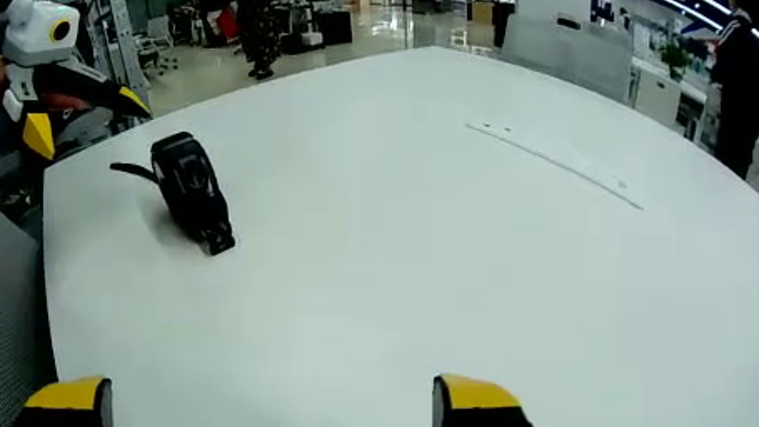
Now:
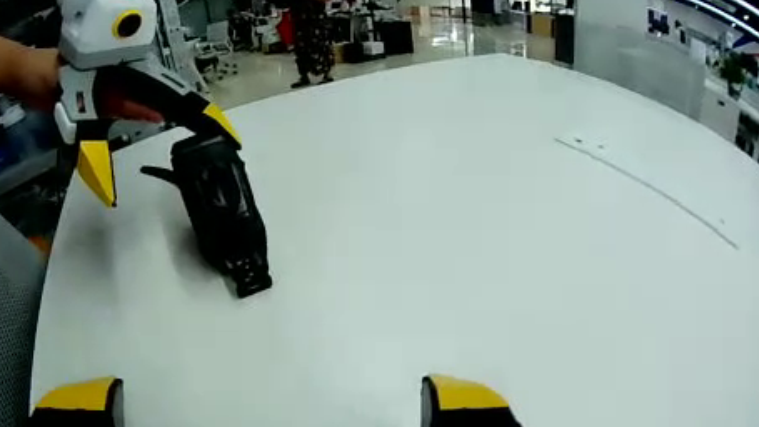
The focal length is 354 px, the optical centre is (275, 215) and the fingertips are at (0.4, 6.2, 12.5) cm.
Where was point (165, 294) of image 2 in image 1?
[146, 260]
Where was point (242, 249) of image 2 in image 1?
[211, 221]
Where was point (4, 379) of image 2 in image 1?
[16, 354]
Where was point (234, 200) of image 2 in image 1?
[204, 183]
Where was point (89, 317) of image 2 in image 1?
[83, 289]
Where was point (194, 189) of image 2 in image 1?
[172, 175]
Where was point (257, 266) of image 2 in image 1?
[223, 231]
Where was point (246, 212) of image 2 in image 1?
[211, 192]
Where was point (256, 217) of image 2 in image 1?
[219, 196]
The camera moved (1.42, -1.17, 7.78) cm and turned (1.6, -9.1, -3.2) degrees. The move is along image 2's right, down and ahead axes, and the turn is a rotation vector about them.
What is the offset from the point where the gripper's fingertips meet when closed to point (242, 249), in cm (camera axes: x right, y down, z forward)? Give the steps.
Match in image 1: (211, 221)
Lens distortion: small
Corrected for the turn = (211, 221) rotated by (-1.6, 9.1, 3.2) degrees = (267, 229)
Shift in x = 267 − 242 = 25 px
Pixels from centre = 267 − 275 = -8 px
Depth = (focal length × move right − pixels from centre × move ahead) / shift = (354 × 1.42 − (-8) × 7.78) / 25 = (502.68 − (-62.24)) / 25 = 564.92 / 25 = 22.6 cm
Right of the camera = (x − centre x) × depth / focal length = (242 − 275) × 22.6 / 354 = -2.1 cm
Down from the camera = (y − centre y) × depth / focal length = (249 − 215) × 22.6 / 354 = 2.2 cm
Offset = (right, down, depth) − fingertips = (-2.1, 2.2, 22.6) − (0.4, 6.2, 12.5) = (-2.5, -4.0, 10.1) cm
Between the fingers? no
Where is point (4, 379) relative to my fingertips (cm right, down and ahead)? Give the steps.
Match in image 1: (16, 354)
Lens distortion: too large to triangulate
Depth by eye ≈ 17.7 cm
Right of the camera ≈ -19.5 cm
Down from the camera ≈ 11.7 cm
Offset = (right, down, depth) − fingertips = (-19.5, 11.7, 17.7) − (0.4, 6.2, 12.5) = (-19.9, 5.5, 5.2) cm
Between the fingers? no
